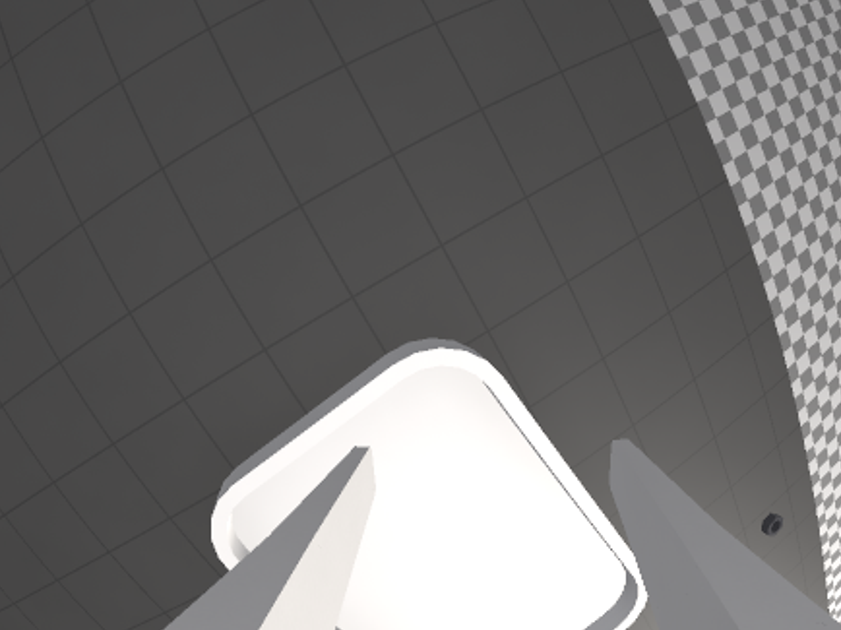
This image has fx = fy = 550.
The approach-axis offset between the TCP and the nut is 12.4 cm.
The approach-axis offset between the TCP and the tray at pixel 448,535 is 6.9 cm.
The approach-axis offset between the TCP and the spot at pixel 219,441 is 4.6 cm.
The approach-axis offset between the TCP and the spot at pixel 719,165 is 11.4 cm.
